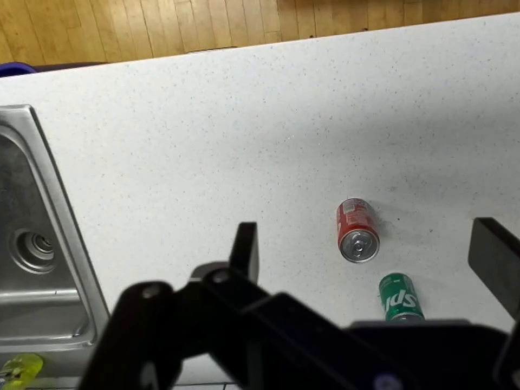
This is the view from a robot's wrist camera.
What's the minimum gripper opening that fits around the can @ (359, 239)?
5.1 centimeters
